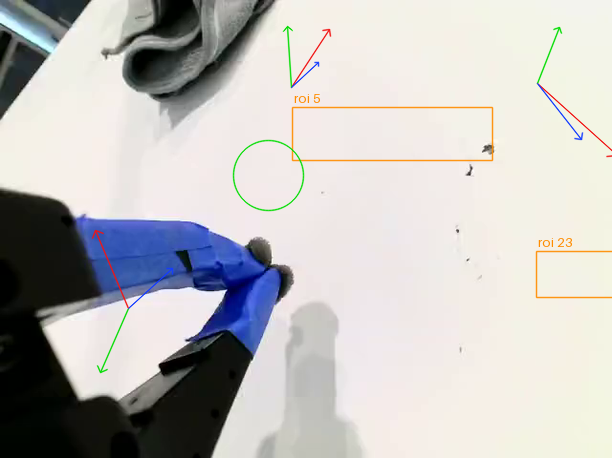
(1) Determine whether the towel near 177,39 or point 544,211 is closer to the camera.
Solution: Closer: point 544,211
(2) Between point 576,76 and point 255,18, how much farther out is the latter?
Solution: Close to 13.9 centimeters.
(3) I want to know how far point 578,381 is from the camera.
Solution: Somewhere near 9.9 centimeters.
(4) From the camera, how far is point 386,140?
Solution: I'd estimate 16.2 centimeters.
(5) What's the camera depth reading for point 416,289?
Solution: Close to 13.3 centimeters.
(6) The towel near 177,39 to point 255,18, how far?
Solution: About 5.0 centimeters.
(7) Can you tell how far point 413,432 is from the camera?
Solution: Around 11.8 centimeters.
